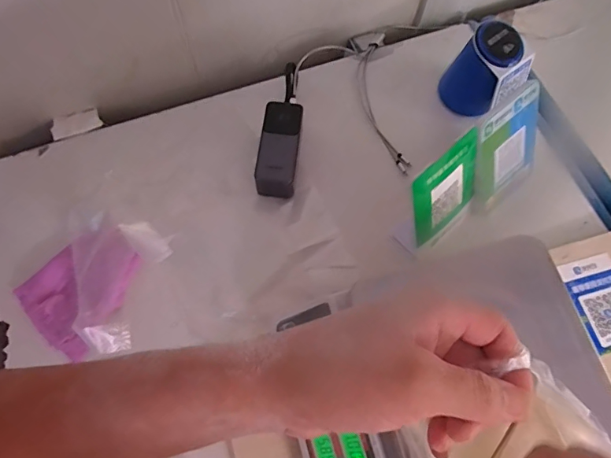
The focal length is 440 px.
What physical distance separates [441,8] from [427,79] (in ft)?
0.57

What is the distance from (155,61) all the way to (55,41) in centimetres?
14.8

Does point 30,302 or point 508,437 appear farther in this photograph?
point 30,302

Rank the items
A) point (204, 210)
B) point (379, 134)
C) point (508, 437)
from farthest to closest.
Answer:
point (379, 134), point (204, 210), point (508, 437)

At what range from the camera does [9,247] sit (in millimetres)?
607

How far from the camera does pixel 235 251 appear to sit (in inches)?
23.81

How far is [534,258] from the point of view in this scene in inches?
18.92

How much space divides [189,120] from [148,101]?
0.359ft

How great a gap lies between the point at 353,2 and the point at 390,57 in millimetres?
105

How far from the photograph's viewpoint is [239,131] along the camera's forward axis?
0.68m

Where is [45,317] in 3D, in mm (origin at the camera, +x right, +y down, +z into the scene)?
(-321, 109, 547)

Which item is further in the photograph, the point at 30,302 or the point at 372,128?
the point at 372,128

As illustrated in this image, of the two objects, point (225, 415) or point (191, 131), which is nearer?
point (225, 415)

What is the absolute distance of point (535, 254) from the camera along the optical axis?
481 mm

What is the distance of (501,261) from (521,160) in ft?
0.68

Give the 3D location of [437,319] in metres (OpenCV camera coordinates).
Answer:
(0.068, 0.046, 0.228)

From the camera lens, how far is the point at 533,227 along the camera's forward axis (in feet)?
2.10

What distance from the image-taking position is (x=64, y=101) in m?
0.68

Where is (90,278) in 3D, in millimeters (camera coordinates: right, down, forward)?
(-268, 61, 552)

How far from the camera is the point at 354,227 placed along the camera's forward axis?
608mm

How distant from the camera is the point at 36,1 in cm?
51.0

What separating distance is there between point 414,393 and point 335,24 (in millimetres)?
682

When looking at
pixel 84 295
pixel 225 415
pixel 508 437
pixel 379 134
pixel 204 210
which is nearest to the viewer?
pixel 225 415
